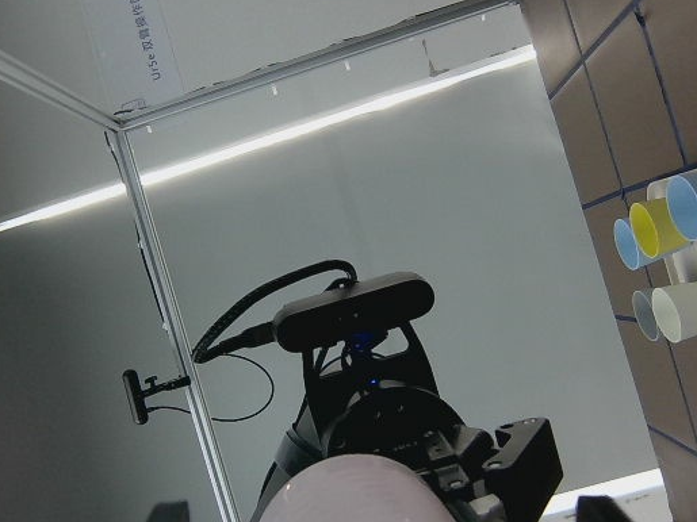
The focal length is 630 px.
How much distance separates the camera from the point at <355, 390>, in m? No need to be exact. In camera coordinates, the point at <355, 390> has a depth of 0.33 m.
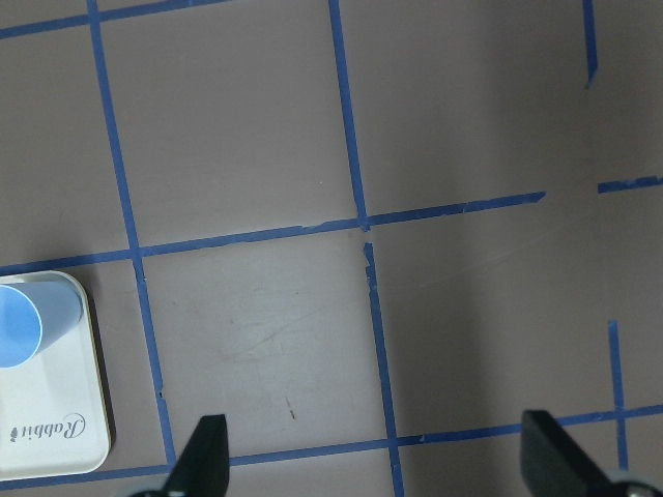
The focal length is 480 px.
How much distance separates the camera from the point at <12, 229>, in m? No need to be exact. In camera coordinates, the point at <12, 229> has a depth of 0.50 m.
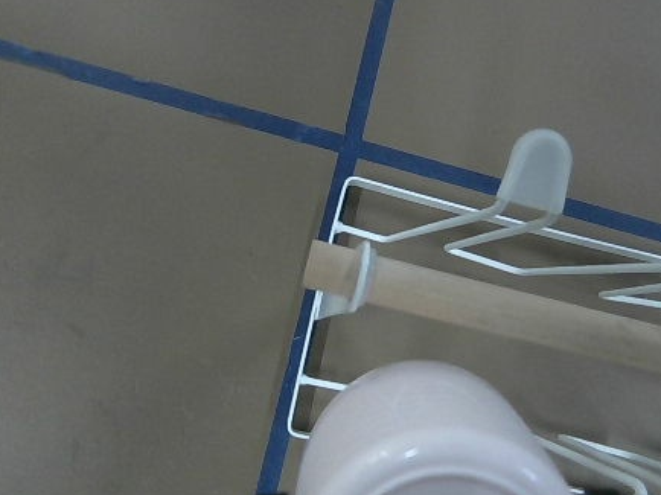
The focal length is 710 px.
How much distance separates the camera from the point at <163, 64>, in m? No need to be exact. In camera coordinates, the point at <163, 64> has a depth of 0.37 m.
